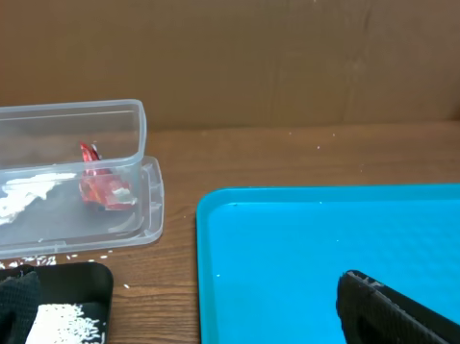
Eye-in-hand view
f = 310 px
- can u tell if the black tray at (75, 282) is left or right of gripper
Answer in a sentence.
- Measured against the claw, the black tray at (75, 282) lies left.
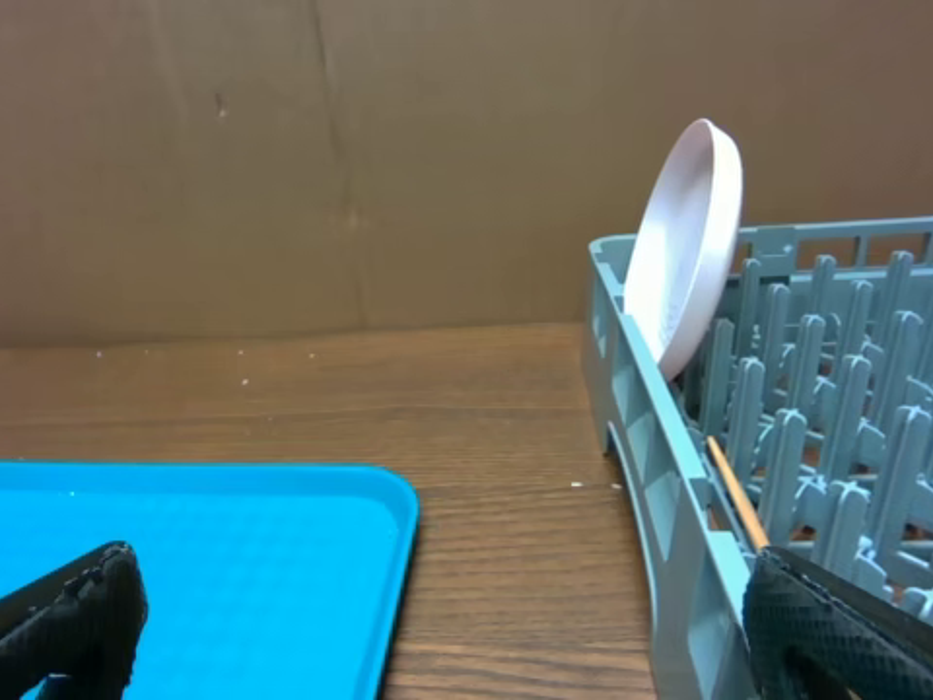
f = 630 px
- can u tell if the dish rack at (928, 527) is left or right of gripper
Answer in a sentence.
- Measured against the claw, the dish rack at (928, 527) lies right.
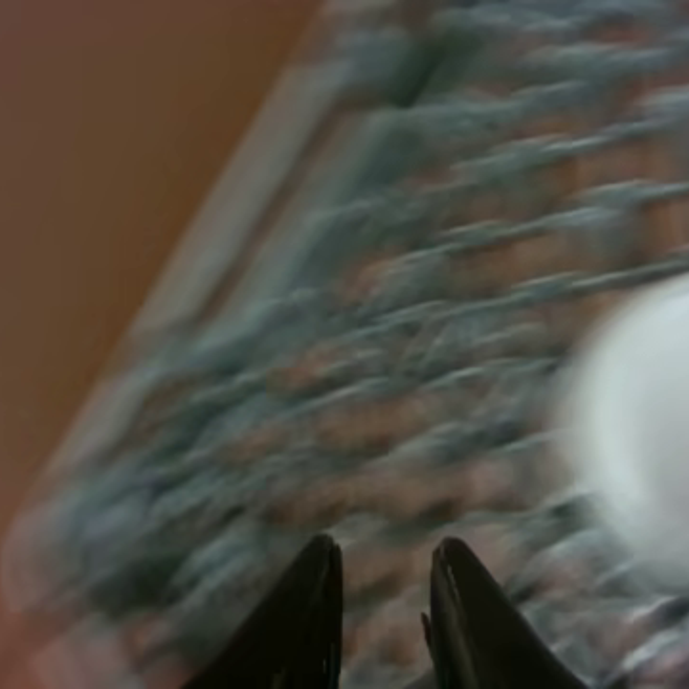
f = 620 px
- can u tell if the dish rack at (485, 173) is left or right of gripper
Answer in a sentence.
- Measured against the claw, the dish rack at (485, 173) lies right.
